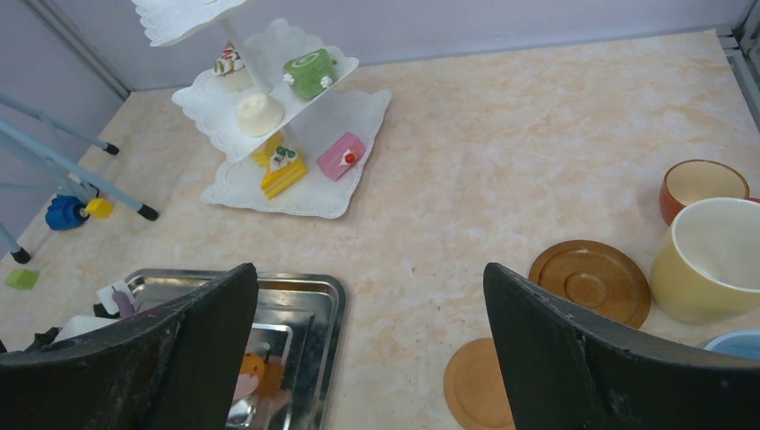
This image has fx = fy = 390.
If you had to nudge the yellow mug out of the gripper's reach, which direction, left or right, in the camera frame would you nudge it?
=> right
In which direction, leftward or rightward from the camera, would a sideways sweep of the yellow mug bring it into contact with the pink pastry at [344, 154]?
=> leftward
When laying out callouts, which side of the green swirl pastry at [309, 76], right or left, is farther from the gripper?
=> left
